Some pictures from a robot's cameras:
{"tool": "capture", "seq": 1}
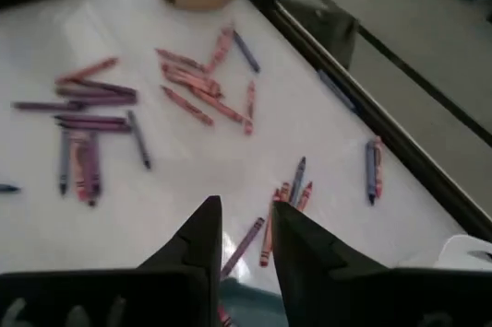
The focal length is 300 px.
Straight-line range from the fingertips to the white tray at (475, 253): 11.6 in.
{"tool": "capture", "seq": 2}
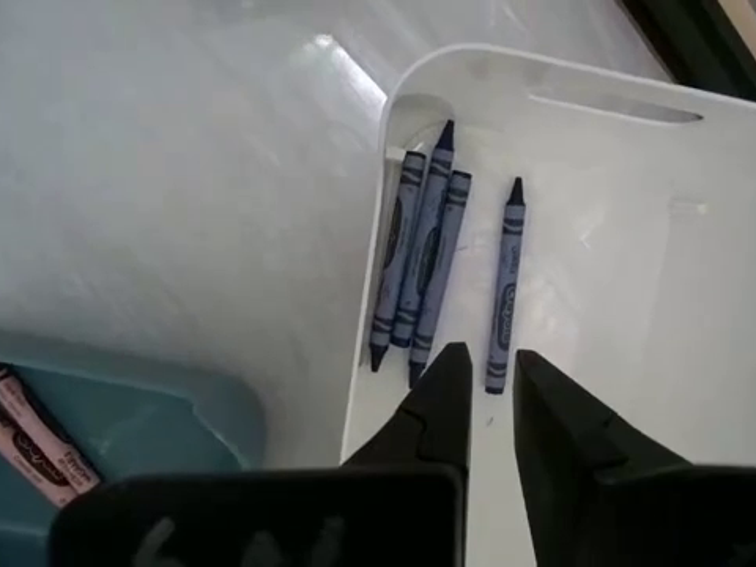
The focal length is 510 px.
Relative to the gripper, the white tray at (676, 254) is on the right.
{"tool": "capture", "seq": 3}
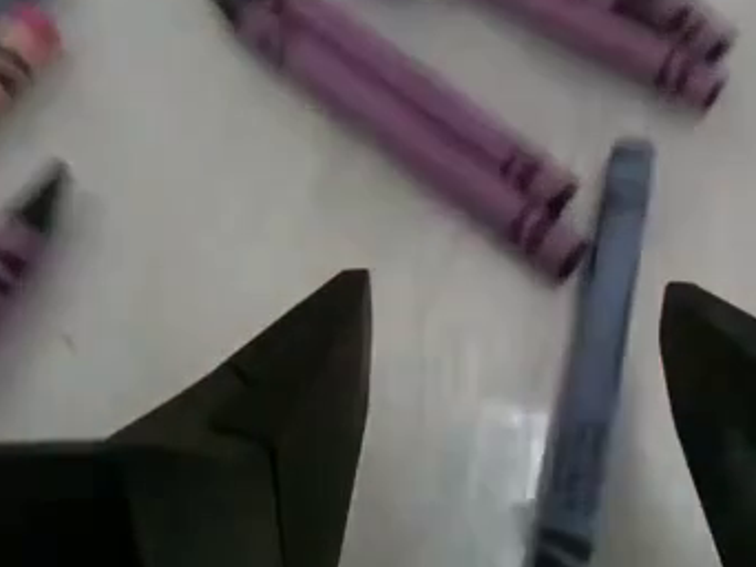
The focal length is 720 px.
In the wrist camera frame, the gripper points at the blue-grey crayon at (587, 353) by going down.
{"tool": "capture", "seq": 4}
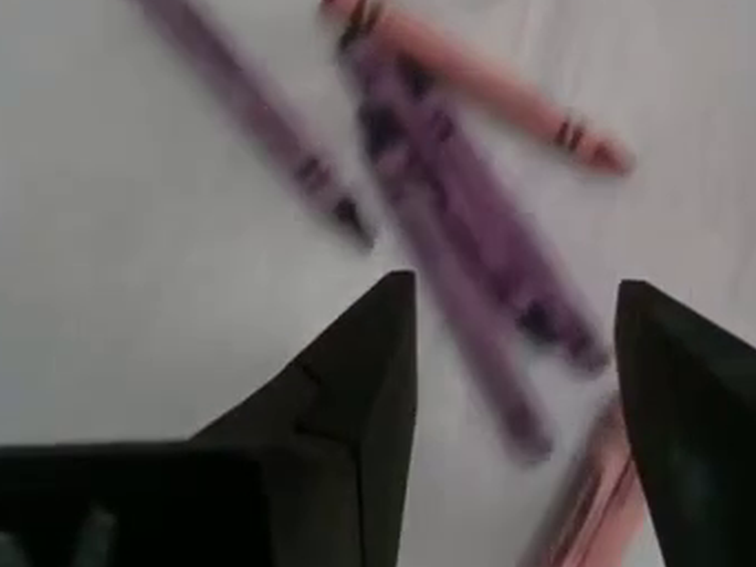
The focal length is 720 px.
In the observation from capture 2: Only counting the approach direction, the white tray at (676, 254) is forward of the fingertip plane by 4.4 in.
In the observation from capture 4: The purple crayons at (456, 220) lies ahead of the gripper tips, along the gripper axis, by 2.6 in.
